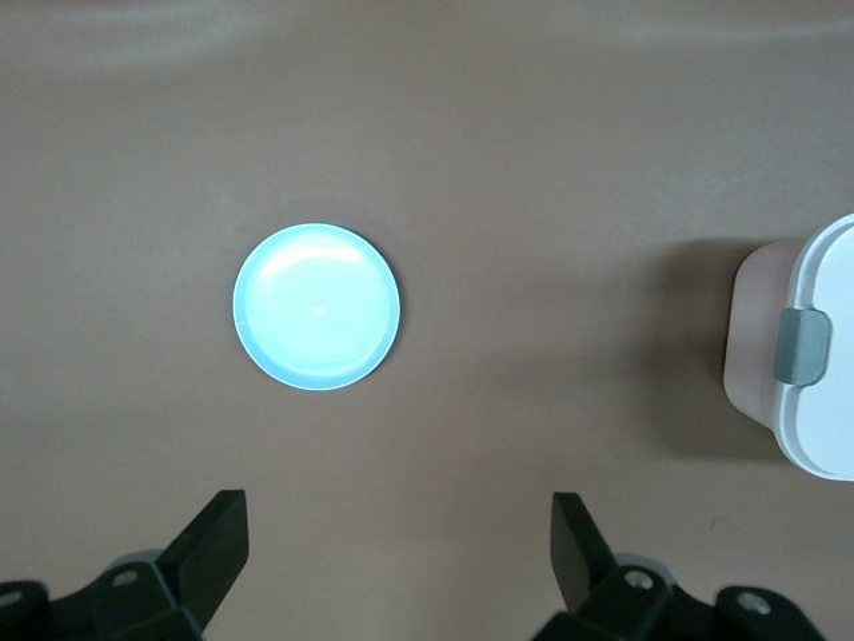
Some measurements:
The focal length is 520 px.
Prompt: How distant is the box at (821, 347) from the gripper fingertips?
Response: 44.1 centimeters

